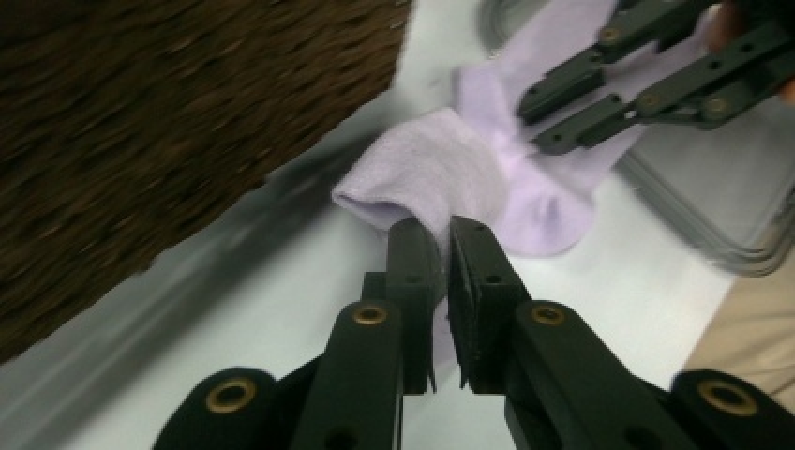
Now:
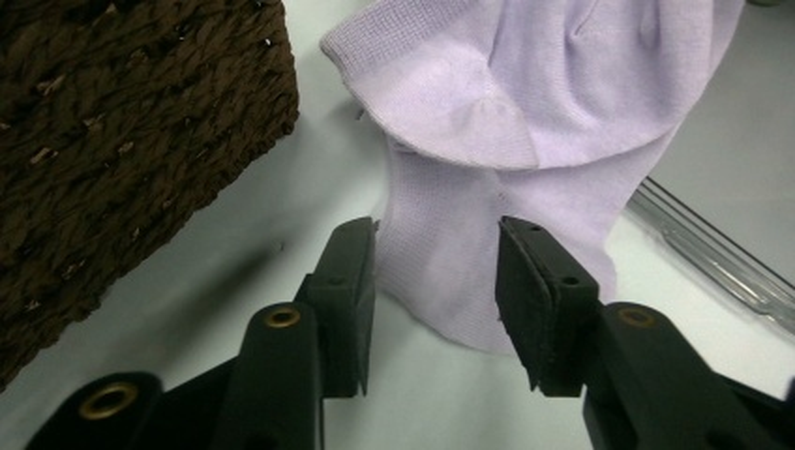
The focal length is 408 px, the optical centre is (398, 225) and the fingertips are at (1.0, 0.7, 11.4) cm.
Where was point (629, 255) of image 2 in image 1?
[610, 198]
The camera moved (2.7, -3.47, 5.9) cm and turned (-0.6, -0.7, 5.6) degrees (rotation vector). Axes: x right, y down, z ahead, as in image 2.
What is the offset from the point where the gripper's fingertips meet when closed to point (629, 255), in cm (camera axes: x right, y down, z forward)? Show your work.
Same point in image 1: (610, 198)
Lens distortion: small
Corrected for the turn = (610, 198) rotated by (0.6, 0.7, -5.6) degrees = (613, 173)
Disparity in y = 173 - 255 = -82 px
Pixels from centre = 173 - 225 = -52 px
Depth = (focal length * move down - pixels from centre * move ahead) / disparity = (408 * (-3.47) - (-52) * 5.9) / (-82) = (-1415.76 - (-306.8)) / (-82) = -1108.96 / (-82) = 13.5 cm
Right of the camera = (x - centre x) * depth / focal length = (629 - 398) * 13.5 / 408 = 7.6 cm
Down from the camera = (y - centre y) * depth / focal length = (255 - 225) * 13.5 / 408 = 1.0 cm
From the fingertips = (right, down, depth) - fingertips = (7.6, 1.0, 13.5) - (1.0, 0.7, 11.4) = (6.6, 0.3, 2.1) cm
Between the fingers? no
